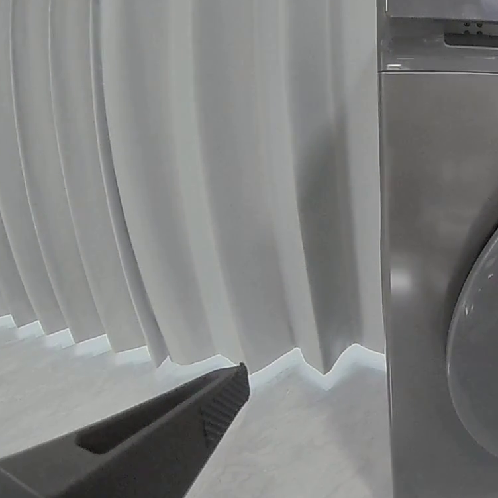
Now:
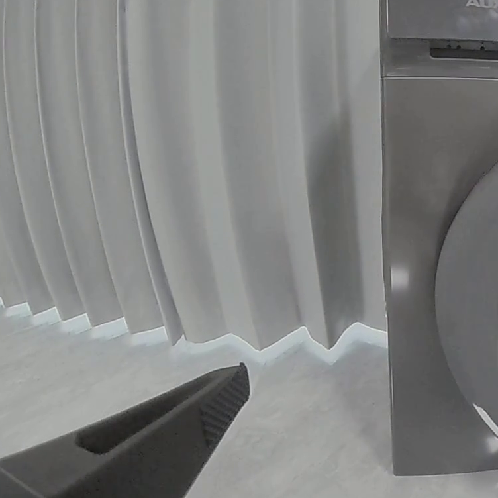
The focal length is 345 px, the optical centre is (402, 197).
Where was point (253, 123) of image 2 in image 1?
[236, 128]
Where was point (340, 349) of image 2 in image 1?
[337, 374]
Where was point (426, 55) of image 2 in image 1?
[437, 40]
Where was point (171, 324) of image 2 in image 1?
[154, 344]
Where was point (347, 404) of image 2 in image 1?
[343, 437]
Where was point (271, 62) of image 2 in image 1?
[256, 59]
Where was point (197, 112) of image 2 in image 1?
[175, 116]
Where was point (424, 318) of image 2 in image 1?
[431, 372]
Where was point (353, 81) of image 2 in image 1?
[349, 80]
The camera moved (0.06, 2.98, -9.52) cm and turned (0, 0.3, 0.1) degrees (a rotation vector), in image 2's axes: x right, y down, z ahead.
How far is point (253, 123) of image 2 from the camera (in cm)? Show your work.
Match in image 1: (236, 128)
Lens distortion: too large to triangulate
Depth ≈ 76.3 cm
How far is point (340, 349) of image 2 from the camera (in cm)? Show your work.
Match in image 1: (337, 374)
Lens distortion: too large to triangulate
Depth ≈ 96.4 cm
